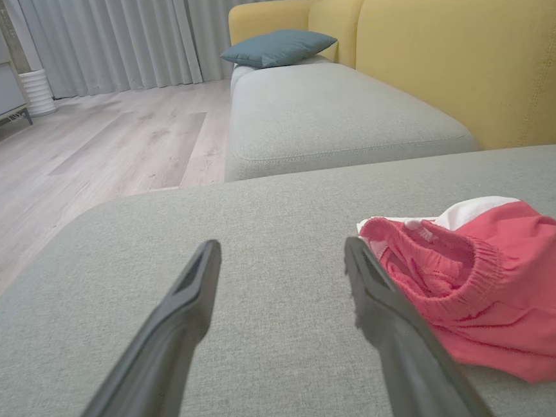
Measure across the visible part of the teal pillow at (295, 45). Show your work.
Actual span ~ 64.9 cm
Edge pixels: (221, 54), (337, 41)
Apparent span = sqrt((337 - 221)**2 + (54 - 41)**2) = 117 px
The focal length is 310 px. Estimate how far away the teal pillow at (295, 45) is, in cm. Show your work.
Depth = focal length * actual span / apparent span = 310 * 64.9 / 117 = 172.0 cm
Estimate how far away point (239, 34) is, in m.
2.575
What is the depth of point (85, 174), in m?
1.537
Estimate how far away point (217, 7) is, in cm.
319.1
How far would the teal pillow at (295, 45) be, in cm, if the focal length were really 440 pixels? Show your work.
Depth = focal length * actual span / apparent span = 440 * 64.9 / 117 = 244.1 cm
